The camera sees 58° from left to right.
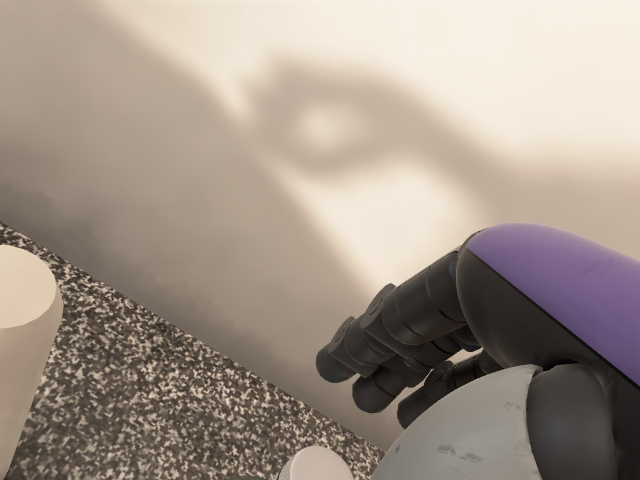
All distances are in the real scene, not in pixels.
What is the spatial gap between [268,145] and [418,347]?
1.341 feet

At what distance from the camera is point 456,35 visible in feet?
1.72

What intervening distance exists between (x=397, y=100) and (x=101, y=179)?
39.5 centimetres

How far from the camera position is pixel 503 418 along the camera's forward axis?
0.12 m

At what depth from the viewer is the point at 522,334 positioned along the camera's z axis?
14.9 centimetres

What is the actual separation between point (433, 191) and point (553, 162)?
0.12m

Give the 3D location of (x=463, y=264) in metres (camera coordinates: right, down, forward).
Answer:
(0.049, 0.008, 0.197)

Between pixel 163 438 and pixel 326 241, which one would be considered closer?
pixel 163 438

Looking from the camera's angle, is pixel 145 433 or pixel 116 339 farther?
pixel 116 339

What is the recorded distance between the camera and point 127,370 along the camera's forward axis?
0.64 metres

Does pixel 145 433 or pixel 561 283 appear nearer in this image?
pixel 561 283

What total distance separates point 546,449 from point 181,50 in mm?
577

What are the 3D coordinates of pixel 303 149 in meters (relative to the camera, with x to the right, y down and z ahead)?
(-0.018, -0.099, 0.630)

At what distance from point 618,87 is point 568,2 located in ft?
0.29

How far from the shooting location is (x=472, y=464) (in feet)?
0.39

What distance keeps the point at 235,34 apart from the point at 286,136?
116 mm

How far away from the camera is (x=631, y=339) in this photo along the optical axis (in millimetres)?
114

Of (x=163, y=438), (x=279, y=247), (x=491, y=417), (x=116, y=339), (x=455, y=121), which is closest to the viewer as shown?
(x=491, y=417)

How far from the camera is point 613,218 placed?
57.9cm

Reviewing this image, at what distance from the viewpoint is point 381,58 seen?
552 millimetres

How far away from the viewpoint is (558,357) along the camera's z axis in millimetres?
132

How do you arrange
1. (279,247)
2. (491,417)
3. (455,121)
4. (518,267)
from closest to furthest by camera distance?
(491,417), (518,267), (455,121), (279,247)

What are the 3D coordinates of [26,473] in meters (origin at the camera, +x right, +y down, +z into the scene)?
(-0.268, 0.213, 0.524)
